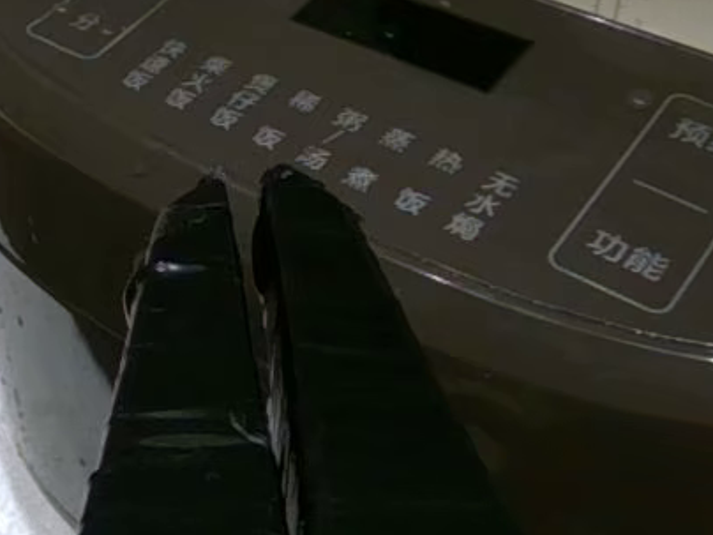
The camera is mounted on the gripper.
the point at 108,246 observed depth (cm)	20
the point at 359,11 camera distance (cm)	21
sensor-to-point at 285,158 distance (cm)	19
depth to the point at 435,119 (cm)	19
